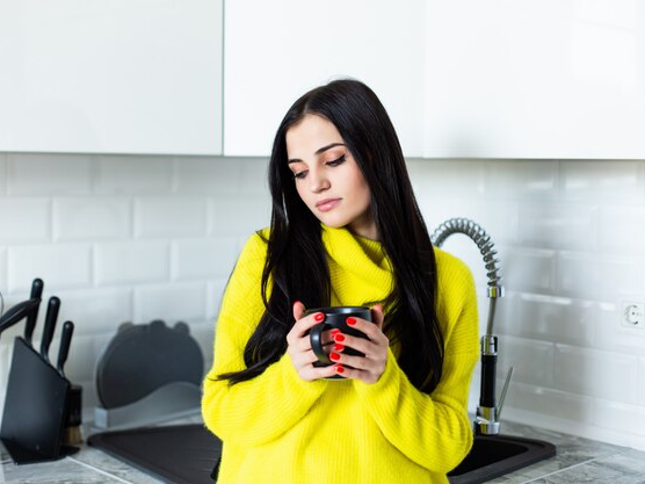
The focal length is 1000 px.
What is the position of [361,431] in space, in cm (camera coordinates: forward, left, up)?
(138, -5, -26)

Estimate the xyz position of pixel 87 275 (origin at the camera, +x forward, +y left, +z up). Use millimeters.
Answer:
(2076, 485, -69)

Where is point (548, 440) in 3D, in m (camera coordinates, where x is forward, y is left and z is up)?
(1.93, -0.43, -0.38)

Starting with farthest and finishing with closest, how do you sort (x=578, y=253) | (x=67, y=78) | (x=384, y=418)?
(x=578, y=253), (x=67, y=78), (x=384, y=418)

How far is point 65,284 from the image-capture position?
2.04 meters

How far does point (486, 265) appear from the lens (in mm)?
1869

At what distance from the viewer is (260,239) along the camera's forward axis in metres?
1.50

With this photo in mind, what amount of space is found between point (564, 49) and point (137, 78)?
2.36 feet

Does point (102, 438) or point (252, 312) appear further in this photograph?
point (102, 438)

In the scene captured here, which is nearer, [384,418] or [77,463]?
[384,418]

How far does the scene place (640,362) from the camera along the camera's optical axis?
1.86 meters

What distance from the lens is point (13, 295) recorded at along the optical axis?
1955 millimetres

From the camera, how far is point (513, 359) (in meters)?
2.07

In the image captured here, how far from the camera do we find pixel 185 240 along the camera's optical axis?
7.36 ft

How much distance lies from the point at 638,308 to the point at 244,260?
0.79 meters

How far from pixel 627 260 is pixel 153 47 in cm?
95

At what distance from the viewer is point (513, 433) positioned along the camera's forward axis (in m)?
1.97

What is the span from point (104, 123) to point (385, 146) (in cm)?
54

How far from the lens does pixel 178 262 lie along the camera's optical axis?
2.24 meters

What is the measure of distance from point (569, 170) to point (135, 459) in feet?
3.22

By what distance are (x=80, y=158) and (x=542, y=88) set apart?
0.96 m

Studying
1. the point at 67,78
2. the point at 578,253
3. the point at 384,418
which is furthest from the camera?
the point at 578,253
